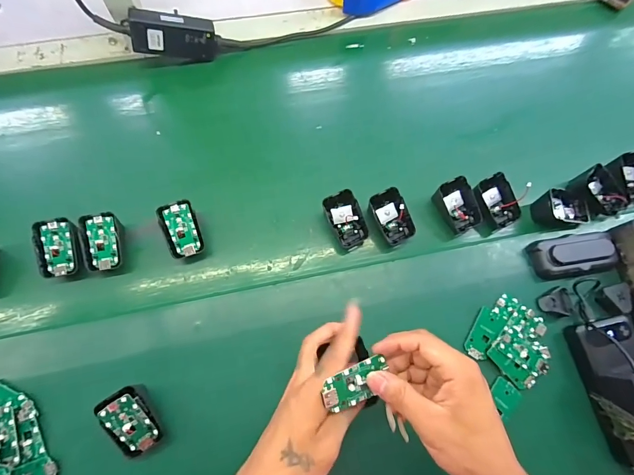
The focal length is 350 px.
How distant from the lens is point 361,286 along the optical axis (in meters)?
0.44

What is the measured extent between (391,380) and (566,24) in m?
0.72

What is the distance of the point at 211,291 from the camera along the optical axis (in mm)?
437

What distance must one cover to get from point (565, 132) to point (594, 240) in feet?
1.00

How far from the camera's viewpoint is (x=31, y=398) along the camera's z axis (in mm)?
380

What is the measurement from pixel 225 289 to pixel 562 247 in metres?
0.43

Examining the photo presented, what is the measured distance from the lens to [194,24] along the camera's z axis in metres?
0.51

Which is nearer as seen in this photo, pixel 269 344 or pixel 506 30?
pixel 269 344

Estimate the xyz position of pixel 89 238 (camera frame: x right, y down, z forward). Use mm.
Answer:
(-276, 2, 423)

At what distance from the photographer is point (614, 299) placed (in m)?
0.43

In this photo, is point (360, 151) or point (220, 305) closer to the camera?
point (220, 305)

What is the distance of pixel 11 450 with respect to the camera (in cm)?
36.0

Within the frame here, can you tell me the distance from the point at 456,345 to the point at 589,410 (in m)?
0.17

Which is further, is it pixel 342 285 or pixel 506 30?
pixel 506 30

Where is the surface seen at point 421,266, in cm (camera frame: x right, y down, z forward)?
(13.5, 3.7, 45.2)

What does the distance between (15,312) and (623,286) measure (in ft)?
2.46

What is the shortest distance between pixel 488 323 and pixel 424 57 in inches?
17.09

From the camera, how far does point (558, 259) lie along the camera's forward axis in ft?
1.44

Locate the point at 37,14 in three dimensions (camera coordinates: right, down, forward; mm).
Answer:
(-486, -389, 607)

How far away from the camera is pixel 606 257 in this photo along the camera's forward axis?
1.466 ft

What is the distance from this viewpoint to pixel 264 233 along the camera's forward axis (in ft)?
1.54
